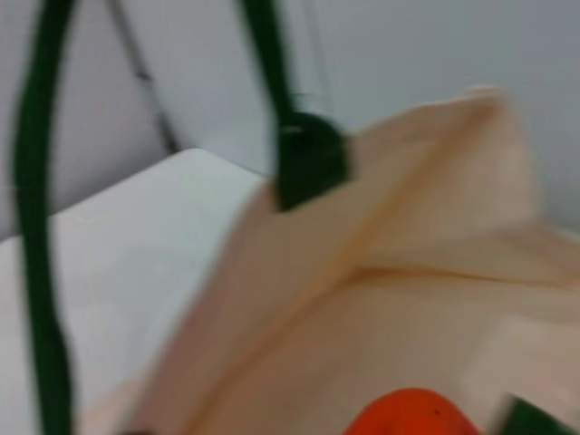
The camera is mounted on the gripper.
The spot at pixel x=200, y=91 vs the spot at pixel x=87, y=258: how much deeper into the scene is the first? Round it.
approx. 10 cm

